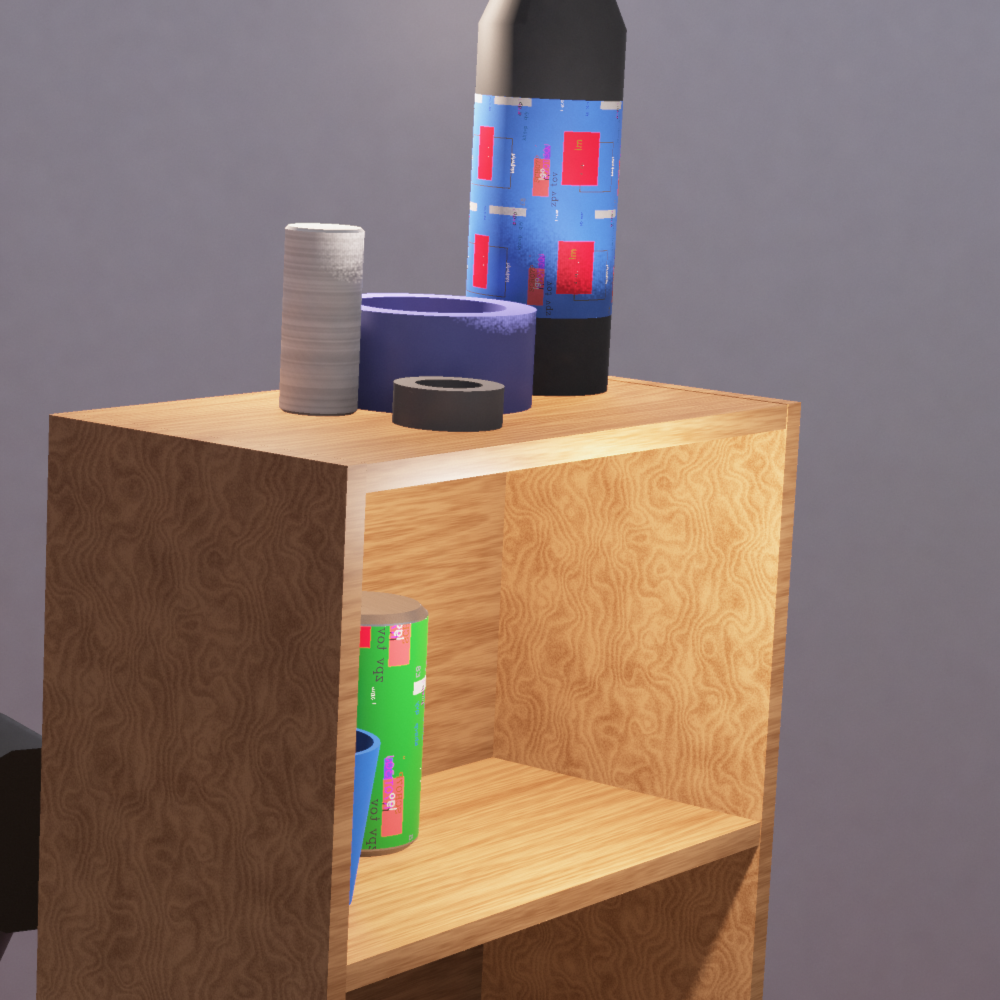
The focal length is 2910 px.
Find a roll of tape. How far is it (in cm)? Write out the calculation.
Position in the image: (445, 345)
Edges: (360, 351), (533, 358)
Span in pixels = sqrt((533 - 360)^2 + (358 - 351)^2) = 173 px
Physical span: about 8.7 cm
Depth = focal length * physical span / span in pixels = 2910 * 8.7 / 173 = 146.3 cm
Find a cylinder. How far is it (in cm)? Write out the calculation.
Position in the image: (321, 319)
Edges: (318, 415), (325, 224)
Span in pixels = sqrt((325 - 318)^2 + (415 - 224)^2) = 191 px
Physical span: about 9.0 cm
Depth = focal length * physical span / span in pixels = 2910 * 9.0 / 191 = 137.1 cm
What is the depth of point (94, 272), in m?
4.428
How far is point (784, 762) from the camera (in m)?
4.550
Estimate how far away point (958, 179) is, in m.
4.401
